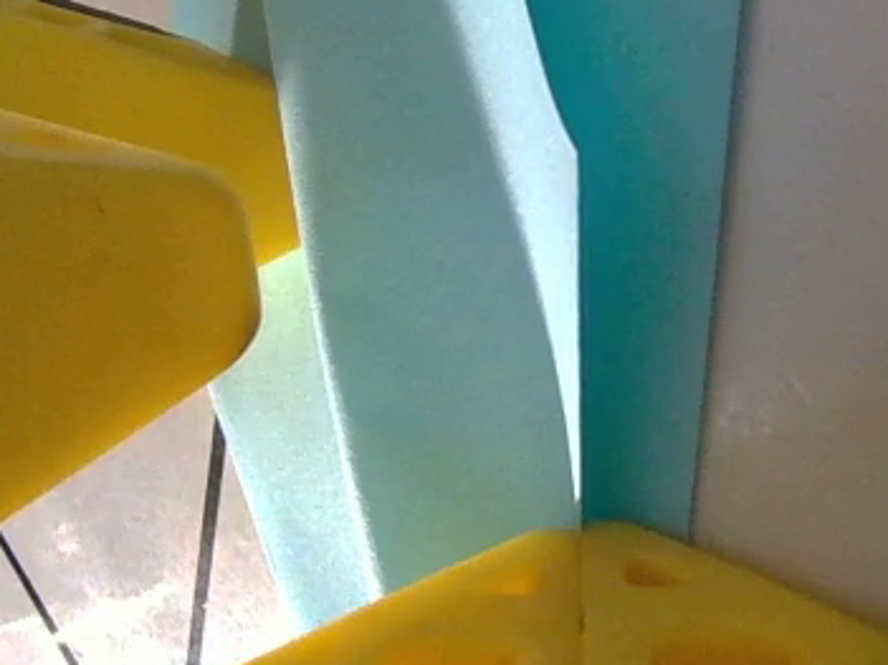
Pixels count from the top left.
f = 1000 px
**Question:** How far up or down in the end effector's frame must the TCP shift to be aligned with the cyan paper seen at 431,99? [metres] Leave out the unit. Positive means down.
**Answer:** -0.039

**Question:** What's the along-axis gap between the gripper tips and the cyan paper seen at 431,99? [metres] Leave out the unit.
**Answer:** 0.024

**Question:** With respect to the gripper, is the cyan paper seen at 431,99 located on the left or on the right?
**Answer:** left

